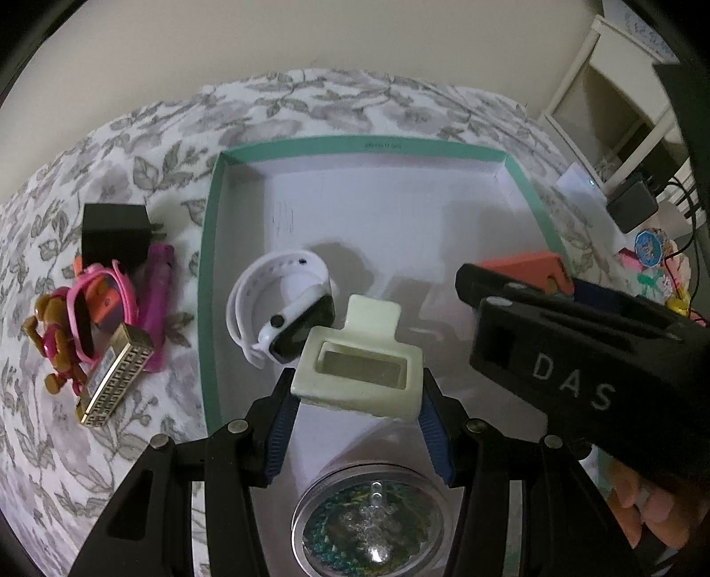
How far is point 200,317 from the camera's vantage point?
0.366 feet

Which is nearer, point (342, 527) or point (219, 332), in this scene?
point (342, 527)

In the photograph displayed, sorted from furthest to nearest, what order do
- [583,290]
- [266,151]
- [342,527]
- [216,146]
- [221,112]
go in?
[221,112]
[216,146]
[266,151]
[583,290]
[342,527]

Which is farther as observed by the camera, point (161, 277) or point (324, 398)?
point (161, 277)

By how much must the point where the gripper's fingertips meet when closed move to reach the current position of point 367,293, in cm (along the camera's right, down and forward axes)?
(0.8, -4.1, 2.3)

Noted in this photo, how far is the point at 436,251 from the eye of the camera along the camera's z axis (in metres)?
0.168

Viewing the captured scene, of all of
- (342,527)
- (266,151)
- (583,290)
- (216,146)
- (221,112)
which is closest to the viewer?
(342,527)

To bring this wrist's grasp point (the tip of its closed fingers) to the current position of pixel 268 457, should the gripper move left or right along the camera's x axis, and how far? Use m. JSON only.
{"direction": "left", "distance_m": 0.025}

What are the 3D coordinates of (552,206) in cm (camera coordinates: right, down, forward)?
(20.5, -10.2, 21.3)

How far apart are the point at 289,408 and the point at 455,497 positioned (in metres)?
0.109

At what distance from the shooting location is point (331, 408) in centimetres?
10.2

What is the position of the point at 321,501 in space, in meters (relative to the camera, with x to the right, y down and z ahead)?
(-0.013, 0.082, 0.092)

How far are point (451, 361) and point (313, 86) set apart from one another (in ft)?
1.019

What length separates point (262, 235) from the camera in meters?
0.158

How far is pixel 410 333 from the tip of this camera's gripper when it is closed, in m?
0.041

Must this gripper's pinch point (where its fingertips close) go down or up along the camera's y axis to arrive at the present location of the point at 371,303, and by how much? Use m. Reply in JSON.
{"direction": "up", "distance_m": 0.036}

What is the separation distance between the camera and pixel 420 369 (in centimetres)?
11.1

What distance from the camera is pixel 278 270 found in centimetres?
14.3

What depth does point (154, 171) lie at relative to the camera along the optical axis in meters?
0.172

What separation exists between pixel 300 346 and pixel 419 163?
16.5 cm

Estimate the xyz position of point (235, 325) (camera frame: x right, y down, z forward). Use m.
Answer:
(-0.056, 0.009, 0.120)

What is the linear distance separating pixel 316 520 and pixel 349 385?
0.204 feet

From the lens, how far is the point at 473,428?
0.246 feet

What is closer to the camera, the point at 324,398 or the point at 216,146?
the point at 324,398

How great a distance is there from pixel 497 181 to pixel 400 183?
0.101m

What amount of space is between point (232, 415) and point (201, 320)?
49 mm

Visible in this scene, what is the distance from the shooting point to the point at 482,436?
0.071 m
